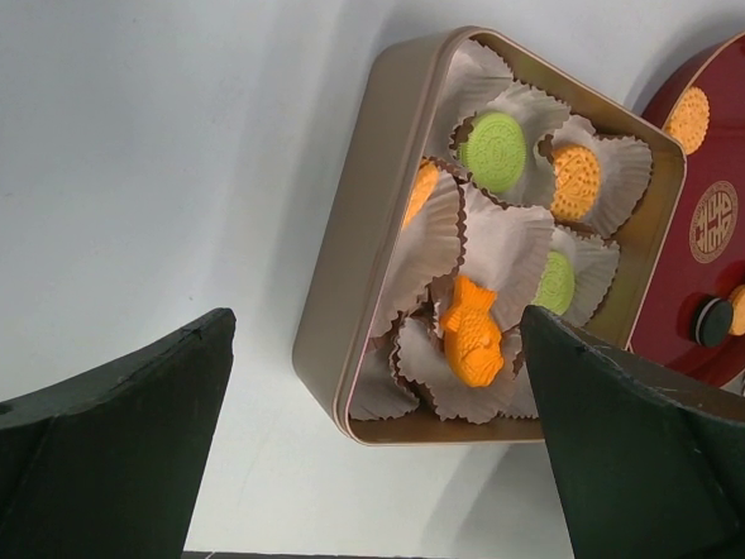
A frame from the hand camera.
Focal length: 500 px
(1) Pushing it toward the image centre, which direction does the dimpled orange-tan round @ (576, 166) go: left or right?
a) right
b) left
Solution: b)
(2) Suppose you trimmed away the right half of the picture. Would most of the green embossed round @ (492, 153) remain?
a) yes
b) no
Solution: b)
